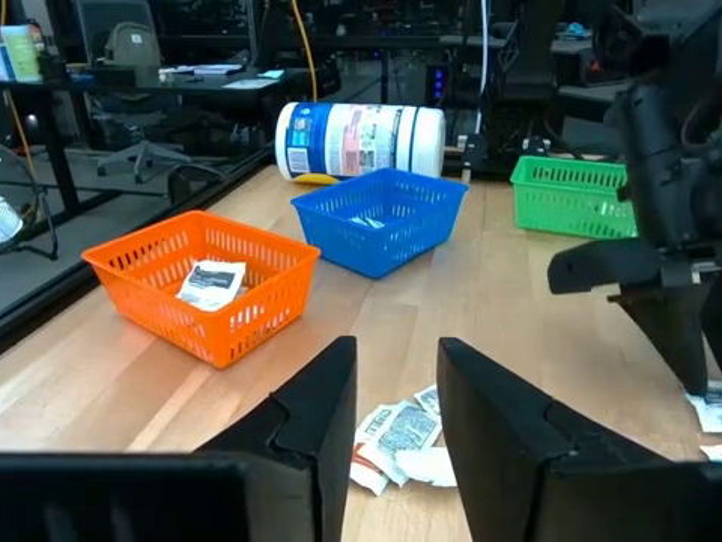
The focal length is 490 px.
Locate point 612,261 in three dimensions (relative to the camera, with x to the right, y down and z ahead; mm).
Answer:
(150, -6, 290)

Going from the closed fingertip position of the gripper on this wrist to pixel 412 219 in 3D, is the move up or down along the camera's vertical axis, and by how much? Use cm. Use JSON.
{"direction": "up", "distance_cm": 6.8}

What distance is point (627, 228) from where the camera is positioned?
0.514 metres

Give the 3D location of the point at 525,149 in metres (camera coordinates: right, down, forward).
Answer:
(0.231, -0.170, 0.688)

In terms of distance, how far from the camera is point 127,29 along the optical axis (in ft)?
7.318

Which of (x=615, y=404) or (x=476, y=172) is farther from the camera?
(x=476, y=172)

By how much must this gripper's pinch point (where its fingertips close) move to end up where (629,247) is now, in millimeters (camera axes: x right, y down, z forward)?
(153, -34, 184)

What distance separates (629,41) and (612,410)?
238 millimetres

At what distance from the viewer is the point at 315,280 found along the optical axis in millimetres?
452

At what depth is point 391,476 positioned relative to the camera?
25.3 centimetres

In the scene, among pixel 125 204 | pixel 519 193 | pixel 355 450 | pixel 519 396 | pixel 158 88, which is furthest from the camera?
pixel 125 204

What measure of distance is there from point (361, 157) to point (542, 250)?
0.242 metres

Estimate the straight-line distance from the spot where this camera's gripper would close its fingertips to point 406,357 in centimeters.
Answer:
24.6

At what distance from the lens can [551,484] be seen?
56 mm

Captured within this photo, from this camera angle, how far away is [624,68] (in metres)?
0.332

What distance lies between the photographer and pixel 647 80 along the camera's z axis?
0.317 metres

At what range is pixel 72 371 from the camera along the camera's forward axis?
1.106ft

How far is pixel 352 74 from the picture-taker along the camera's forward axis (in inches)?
99.15

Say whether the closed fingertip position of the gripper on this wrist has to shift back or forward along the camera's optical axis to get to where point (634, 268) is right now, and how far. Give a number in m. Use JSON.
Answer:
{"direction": "forward", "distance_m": 0.183}

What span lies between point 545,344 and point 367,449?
17.1 cm

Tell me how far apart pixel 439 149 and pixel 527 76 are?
0.507 ft

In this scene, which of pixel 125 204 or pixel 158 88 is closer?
pixel 158 88

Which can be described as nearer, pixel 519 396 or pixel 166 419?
pixel 519 396

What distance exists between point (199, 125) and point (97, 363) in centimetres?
292.4

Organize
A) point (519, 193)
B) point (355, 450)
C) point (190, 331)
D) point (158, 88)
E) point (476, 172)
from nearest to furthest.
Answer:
point (355, 450), point (190, 331), point (519, 193), point (476, 172), point (158, 88)

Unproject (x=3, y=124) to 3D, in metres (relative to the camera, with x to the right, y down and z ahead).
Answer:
(-1.805, -0.741, 2.417)

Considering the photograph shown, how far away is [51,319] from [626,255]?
0.430 meters
